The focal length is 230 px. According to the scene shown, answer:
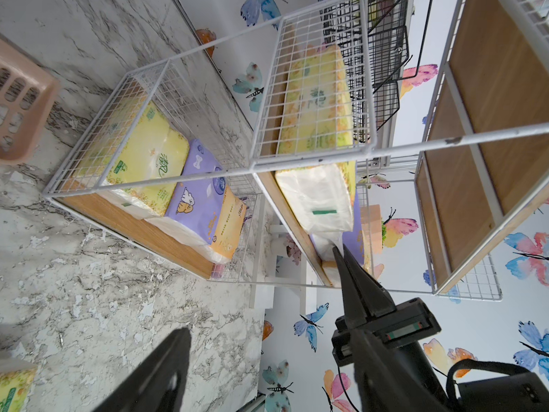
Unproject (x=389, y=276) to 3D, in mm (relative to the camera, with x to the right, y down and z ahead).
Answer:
(357, 205, 722)

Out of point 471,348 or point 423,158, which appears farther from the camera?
point 471,348

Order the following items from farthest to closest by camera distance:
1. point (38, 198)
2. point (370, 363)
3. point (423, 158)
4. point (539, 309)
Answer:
point (539, 309)
point (423, 158)
point (38, 198)
point (370, 363)

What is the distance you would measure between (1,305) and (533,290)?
39.49 inches

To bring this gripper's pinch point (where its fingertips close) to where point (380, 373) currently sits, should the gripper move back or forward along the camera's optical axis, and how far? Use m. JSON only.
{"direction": "back", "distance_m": 0.023}

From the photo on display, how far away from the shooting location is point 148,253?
1.147 ft

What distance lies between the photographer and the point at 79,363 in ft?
0.843

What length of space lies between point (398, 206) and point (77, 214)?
833mm

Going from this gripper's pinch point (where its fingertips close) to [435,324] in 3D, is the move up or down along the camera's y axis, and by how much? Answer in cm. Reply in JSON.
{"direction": "down", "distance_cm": 3.9}

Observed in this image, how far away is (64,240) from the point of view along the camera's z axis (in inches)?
9.83

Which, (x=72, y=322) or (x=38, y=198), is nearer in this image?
(x=38, y=198)

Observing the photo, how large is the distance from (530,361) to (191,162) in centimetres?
87.1

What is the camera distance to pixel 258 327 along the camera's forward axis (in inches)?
27.77

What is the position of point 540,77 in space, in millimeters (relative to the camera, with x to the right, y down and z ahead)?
(160, -73, 144)

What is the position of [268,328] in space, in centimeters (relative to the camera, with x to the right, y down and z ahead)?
(-2.0, 39.5, 79.3)

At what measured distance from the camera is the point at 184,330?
9.1 cm

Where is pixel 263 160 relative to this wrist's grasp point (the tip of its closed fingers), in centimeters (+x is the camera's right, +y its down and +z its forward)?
(-0.5, -8.0, 5.8)

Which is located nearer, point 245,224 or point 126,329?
point 126,329

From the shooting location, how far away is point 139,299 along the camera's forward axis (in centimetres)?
33.2

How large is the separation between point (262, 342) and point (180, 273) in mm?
509

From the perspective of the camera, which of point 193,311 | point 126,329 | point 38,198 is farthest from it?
point 193,311

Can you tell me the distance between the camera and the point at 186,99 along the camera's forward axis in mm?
440

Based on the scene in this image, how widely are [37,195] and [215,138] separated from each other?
13.48 inches

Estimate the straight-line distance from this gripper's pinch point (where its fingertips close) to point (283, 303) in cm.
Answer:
75.9

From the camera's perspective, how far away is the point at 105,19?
303 mm

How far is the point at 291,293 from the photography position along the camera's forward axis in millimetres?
806

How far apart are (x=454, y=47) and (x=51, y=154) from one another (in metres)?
0.441
